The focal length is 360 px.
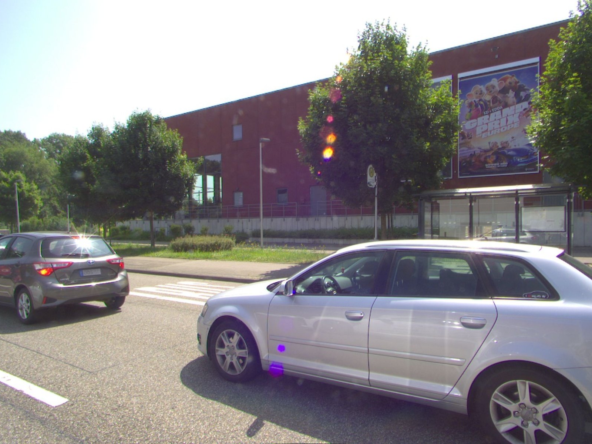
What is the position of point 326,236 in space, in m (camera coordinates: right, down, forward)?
(2.09, 0.98, 25.04)

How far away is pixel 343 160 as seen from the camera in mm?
12121

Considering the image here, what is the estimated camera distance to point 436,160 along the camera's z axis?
1229 cm

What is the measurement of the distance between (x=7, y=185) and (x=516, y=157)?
48.4 m

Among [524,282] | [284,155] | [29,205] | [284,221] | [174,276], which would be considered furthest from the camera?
[29,205]

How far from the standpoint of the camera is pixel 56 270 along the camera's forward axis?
20.0 ft

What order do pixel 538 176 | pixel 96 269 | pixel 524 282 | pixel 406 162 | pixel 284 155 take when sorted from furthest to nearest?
pixel 284 155 → pixel 538 176 → pixel 406 162 → pixel 96 269 → pixel 524 282

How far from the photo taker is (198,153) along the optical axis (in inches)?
1417

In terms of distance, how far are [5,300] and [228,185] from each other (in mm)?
27624

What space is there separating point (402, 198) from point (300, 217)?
17359 mm

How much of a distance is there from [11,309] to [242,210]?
2588 cm

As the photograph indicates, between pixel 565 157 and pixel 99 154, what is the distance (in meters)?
26.3

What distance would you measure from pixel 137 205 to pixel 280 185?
39.9 ft

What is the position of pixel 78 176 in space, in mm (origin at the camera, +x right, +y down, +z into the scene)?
(-14226, -2857, 24163)

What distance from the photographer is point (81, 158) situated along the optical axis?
24.3 metres

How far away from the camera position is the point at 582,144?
31.0 ft

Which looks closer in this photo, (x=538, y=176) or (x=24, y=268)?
(x=24, y=268)

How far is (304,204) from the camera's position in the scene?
96.0 feet

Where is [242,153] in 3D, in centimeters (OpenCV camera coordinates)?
(-483, -589, 3289)

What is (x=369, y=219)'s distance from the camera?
2458 centimetres

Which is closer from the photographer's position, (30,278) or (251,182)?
(30,278)

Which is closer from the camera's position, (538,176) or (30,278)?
(30,278)

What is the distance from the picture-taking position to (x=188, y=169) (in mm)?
22826
